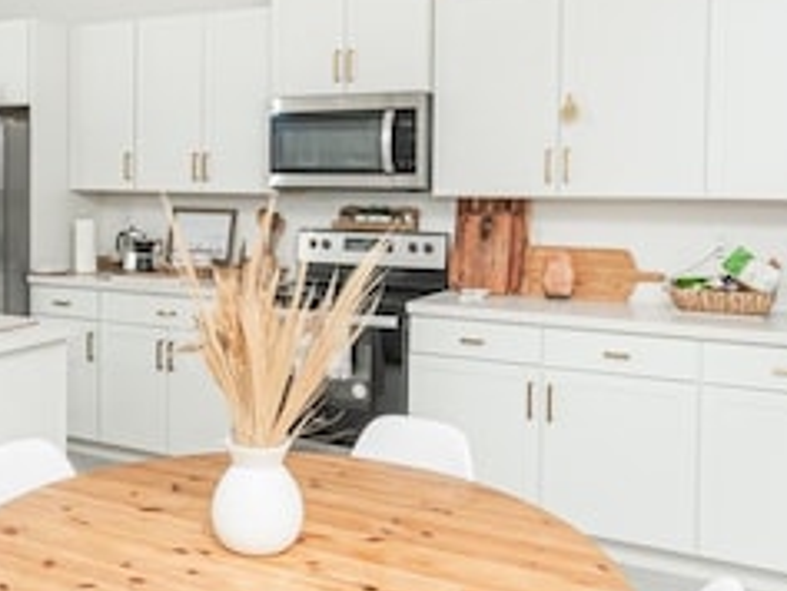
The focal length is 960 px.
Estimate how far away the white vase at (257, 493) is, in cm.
170.2
